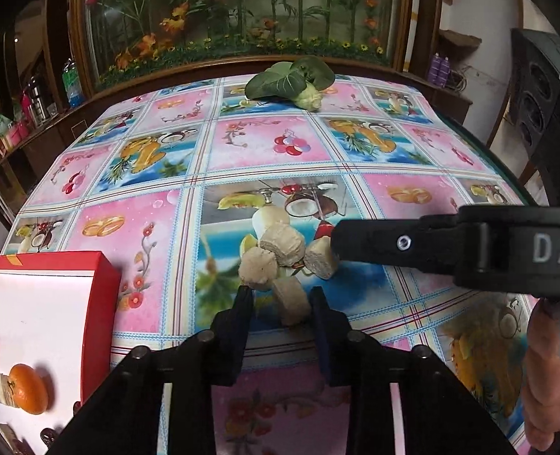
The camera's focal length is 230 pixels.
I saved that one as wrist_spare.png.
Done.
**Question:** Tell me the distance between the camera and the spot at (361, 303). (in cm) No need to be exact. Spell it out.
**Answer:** Twelve centimetres.

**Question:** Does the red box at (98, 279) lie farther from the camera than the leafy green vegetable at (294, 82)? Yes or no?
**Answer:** No.

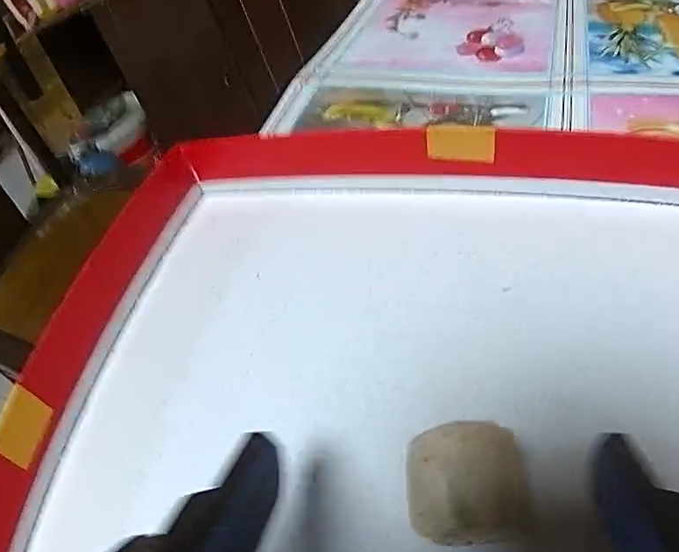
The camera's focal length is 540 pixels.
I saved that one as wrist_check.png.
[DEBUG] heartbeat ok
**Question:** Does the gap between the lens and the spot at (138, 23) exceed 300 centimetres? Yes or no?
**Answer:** No.

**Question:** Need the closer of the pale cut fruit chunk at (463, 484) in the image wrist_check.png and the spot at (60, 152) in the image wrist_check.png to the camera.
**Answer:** The pale cut fruit chunk at (463, 484) in the image wrist_check.png.

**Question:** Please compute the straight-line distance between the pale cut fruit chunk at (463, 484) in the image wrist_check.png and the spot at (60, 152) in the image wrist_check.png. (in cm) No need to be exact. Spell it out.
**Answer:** One hundred ninety-one centimetres.

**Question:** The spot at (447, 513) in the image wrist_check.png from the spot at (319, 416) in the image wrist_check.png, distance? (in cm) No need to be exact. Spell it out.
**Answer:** Six centimetres.

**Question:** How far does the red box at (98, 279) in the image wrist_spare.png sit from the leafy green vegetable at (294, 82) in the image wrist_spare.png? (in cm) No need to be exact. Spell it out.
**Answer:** Thirty-two centimetres.

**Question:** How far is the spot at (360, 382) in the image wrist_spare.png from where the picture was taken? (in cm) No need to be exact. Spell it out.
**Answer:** Five centimetres.

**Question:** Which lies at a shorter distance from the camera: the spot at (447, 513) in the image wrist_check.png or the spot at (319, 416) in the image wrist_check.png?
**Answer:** The spot at (447, 513) in the image wrist_check.png.

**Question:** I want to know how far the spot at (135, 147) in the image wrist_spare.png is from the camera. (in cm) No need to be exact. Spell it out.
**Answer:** Twenty-four centimetres.

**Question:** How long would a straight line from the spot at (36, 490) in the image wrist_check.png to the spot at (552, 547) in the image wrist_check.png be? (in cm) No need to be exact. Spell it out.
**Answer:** Sixteen centimetres.

